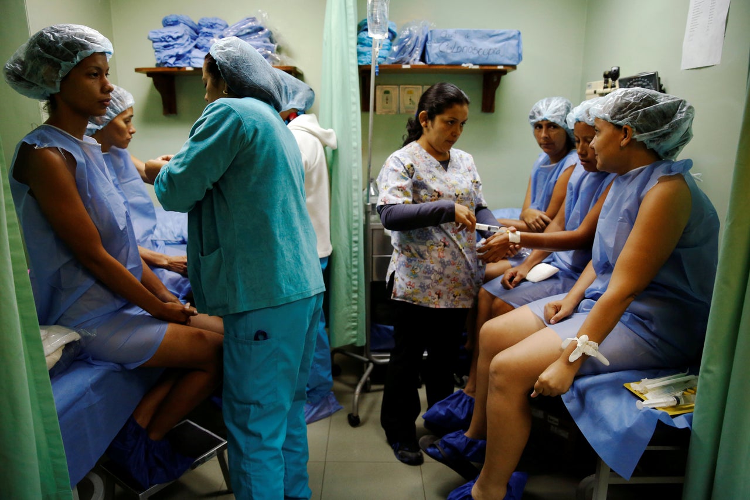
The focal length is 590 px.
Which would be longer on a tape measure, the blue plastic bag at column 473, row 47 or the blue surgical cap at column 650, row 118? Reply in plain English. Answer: The blue plastic bag, in real size.
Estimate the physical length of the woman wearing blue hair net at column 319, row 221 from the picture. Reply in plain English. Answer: 1.44 m, roughly.
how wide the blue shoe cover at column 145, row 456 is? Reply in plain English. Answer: Probably around 0.14 m.
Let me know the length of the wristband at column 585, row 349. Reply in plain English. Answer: I'd put the wristband at column 585, row 349 at 0.14 m.
